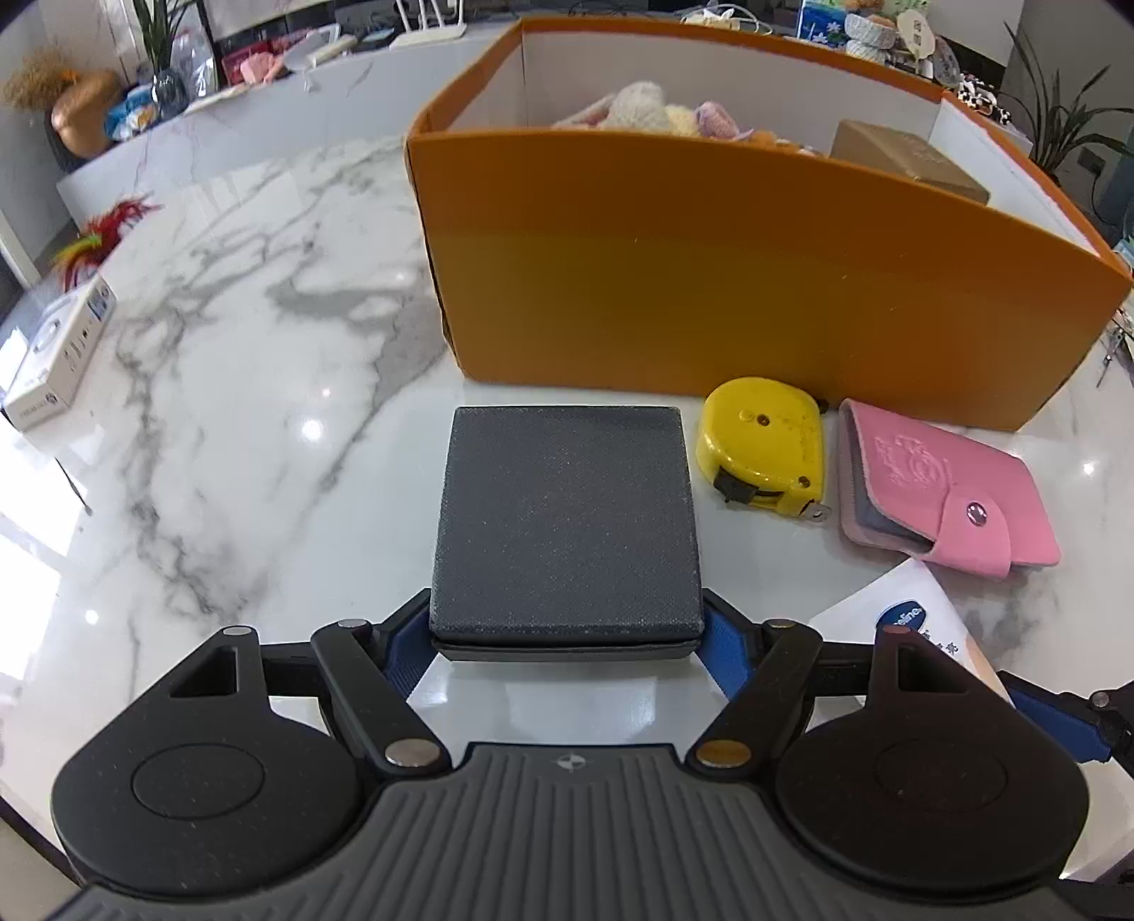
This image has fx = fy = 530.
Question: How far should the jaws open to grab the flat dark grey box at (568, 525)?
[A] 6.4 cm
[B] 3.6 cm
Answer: A

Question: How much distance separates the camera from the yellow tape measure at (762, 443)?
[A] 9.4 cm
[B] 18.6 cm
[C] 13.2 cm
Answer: B

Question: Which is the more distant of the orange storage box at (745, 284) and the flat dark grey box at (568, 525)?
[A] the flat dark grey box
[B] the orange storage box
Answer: B

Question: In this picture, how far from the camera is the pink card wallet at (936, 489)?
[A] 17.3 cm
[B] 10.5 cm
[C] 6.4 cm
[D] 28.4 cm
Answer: A

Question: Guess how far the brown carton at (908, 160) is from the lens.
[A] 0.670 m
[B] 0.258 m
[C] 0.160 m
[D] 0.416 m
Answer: C

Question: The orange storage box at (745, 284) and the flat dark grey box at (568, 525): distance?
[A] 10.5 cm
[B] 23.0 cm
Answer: A

